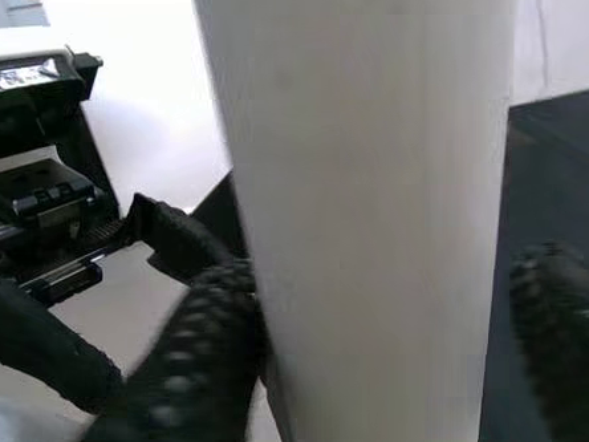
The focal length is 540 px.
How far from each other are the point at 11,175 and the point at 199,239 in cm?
7.7

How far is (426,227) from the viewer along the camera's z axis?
2.38 inches

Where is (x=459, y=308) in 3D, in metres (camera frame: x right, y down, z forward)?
(0.022, 0.011, 0.068)

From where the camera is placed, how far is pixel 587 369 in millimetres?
67

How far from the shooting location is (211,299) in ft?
0.27

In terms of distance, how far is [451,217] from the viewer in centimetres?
6.1

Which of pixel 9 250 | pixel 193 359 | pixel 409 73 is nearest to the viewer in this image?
pixel 409 73

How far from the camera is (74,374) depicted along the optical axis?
0.593 feet

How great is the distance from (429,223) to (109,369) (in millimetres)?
159

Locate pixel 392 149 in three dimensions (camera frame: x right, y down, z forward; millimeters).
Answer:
(10, -7, 55)

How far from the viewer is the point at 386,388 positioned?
7.4cm

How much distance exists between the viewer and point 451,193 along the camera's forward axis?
0.194ft

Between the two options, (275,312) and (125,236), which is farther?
(125,236)

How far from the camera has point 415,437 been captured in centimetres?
8.0

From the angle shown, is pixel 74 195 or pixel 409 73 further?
pixel 74 195

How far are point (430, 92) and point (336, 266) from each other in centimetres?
2.4

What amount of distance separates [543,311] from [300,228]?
41 millimetres

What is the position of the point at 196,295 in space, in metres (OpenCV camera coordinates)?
(-0.015, 0.012, 0.084)

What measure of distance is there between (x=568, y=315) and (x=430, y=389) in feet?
0.07

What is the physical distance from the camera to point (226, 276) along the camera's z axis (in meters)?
0.09

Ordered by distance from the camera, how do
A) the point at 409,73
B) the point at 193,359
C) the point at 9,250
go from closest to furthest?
the point at 409,73, the point at 193,359, the point at 9,250

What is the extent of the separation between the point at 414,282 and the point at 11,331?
0.16 metres

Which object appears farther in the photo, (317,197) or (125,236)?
(125,236)
